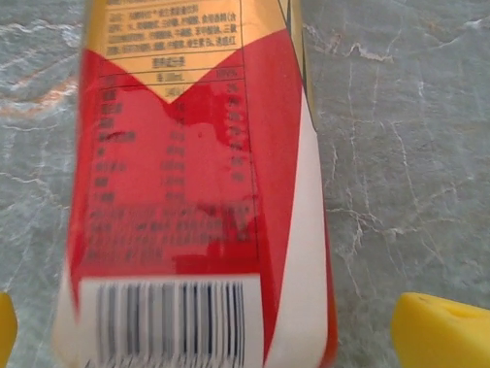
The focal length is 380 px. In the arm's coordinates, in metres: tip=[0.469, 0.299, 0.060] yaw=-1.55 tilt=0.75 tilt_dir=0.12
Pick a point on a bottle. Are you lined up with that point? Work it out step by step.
Bottle: at (198, 181)
Spot straight below the gripper: (203, 310)
Offset right in the picture ~ 0.002 m
Offset up in the picture ~ 0.025 m
Picture right, in the arm's axes = (cos(yaw), sin(yaw)) = (cos(-1.55), sin(-1.55)) = (0.021, -1.000)
Picture up, in the arm's axes = (-sin(yaw), cos(yaw)) = (1.000, 0.021)
Move = offset right * picture right + offset up * picture up = 0.002 * (0.021, -1.000) + 0.025 * (1.000, 0.021) = (0.025, -0.001) m
Target = tip + move = (0.469, 0.299) + (0.025, -0.001) = (0.494, 0.298) m
Distance to move = sqrt(0.025**2 + (-0.001)**2) = 0.025 m
Lined up (within 0.02 m)? 0.025 >= 0.02, so no
